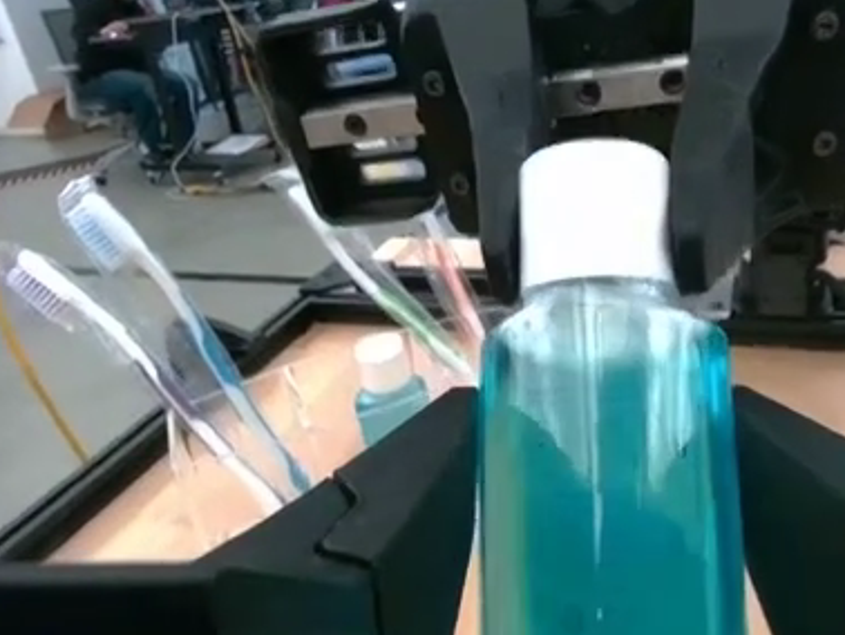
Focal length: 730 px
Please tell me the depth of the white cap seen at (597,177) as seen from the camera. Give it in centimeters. 10.0 centimeters.
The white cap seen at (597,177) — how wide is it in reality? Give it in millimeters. 20 millimeters.
